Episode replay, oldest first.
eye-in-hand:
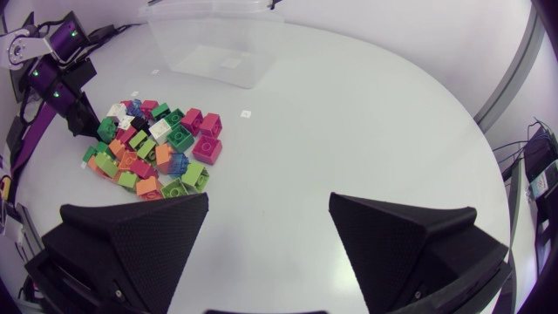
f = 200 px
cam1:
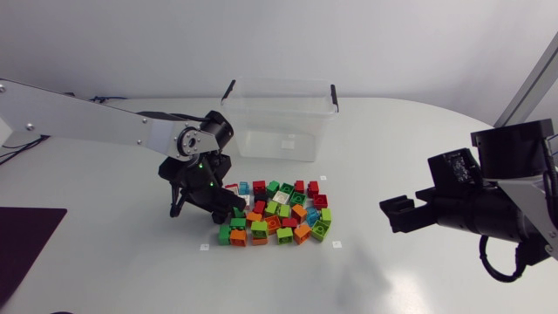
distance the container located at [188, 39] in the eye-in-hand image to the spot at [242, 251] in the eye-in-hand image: 355 millimeters
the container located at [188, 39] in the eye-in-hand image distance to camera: 304 millimeters
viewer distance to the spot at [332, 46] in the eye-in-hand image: 496 millimeters
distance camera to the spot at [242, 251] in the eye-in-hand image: 211 millimeters
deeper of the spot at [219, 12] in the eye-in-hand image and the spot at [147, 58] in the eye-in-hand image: the spot at [147, 58] in the eye-in-hand image
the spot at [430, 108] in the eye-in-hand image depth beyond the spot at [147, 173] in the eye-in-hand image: 147 millimeters
